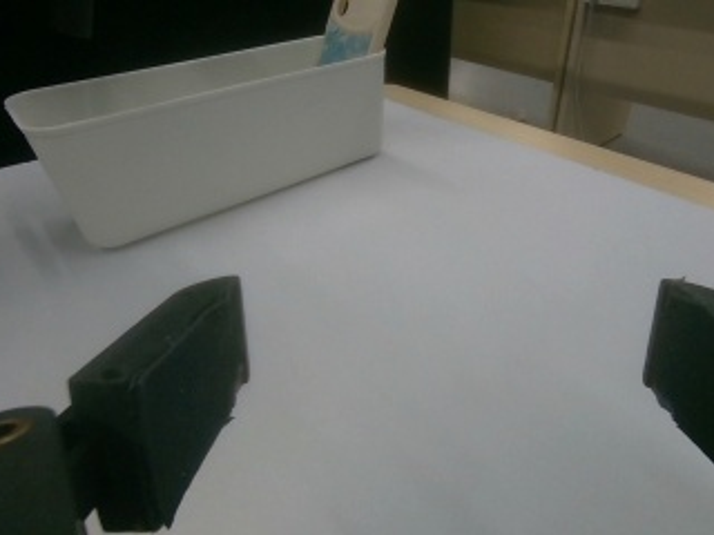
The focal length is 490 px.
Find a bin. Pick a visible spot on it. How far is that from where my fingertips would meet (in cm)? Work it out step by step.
Where the fingertips would meet: pixel (439, 295), depth: about 11.2 cm
Bin: pixel (206, 143), depth: about 35.0 cm
Forward = object depth - fingertip depth = 35.0 - 11.2 = 23.8 cm
Right of the fingertips: about -14.9 cm
Down from the fingertips: about -9.6 cm
Distance = sqrt(forward^2 + right^2 + down^2) = sqrt(23.8^2 + (-14.9)^2 + (-9.6)^2) = 29.7 cm
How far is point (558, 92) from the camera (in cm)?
172.9
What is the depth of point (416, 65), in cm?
134.2
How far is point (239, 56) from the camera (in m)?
0.428
